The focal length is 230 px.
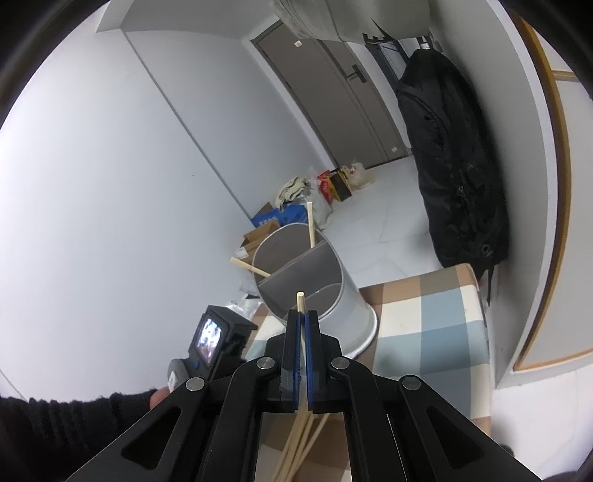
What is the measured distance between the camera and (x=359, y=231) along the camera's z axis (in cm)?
144.6

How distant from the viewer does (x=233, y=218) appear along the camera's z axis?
141.1 centimetres

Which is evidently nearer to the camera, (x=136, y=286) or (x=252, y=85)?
(x=136, y=286)

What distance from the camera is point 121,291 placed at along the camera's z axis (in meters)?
0.797

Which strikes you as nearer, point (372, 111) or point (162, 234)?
point (162, 234)

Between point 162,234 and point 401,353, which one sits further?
point 162,234

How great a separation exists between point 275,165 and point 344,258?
3.508ft

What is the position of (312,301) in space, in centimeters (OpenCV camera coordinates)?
(1.2, 5.3, 27.3)

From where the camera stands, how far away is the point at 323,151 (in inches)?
95.48

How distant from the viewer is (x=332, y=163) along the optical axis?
249.9 centimetres

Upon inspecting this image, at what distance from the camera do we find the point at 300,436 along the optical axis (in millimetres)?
229

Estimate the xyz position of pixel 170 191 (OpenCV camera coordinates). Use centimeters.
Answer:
(-73.0, -36.4, 107.4)

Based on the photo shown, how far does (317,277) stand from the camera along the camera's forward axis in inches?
11.97

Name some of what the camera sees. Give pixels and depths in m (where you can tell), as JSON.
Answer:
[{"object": "single chopstick", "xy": [300, 298]}, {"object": "dark sleeve", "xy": [74, 426]}, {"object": "black bag", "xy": [451, 167], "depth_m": 0.266}, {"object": "holder", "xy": [314, 281], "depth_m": 0.306}]

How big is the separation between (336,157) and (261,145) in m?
1.075

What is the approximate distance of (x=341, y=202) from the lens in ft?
6.460

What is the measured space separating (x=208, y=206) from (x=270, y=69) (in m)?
1.908

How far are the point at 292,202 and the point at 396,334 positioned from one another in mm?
1375
